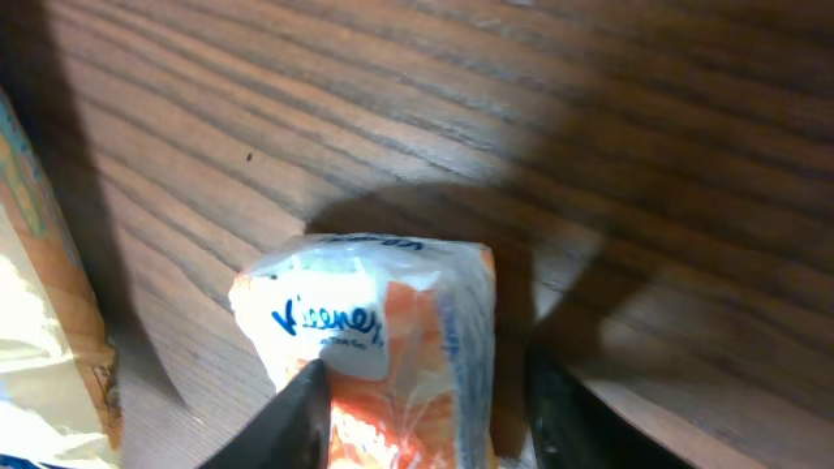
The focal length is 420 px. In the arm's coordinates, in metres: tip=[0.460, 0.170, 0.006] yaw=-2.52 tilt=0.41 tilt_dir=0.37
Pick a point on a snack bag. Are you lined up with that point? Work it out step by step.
Snack bag: at (374, 301)
Spot straight below the gripper: (412, 387)
Gap right in the image ≈ -0.004 m
Gap up in the image ≈ 0.026 m
Image right, in the arm's axes = (cos(yaw), sin(yaw)) = (cos(-2.52), sin(-2.52)) = (-0.813, -0.582)
Image up, in the arm's axes = (-sin(yaw), cos(yaw)) = (0.582, -0.813)
Move = gap right × image right + gap up × image up = -0.004 × (-0.813, -0.582) + 0.026 × (0.582, -0.813) = (0.018, -0.019) m
New position = tip + move = (0.460, 0.170) + (0.018, -0.019) = (0.478, 0.151) m
Length of the move = √(0.018² + (-0.019)²) = 0.026 m
Lined up (within 0.02 m)? 0.026 ≥ 0.02, so no
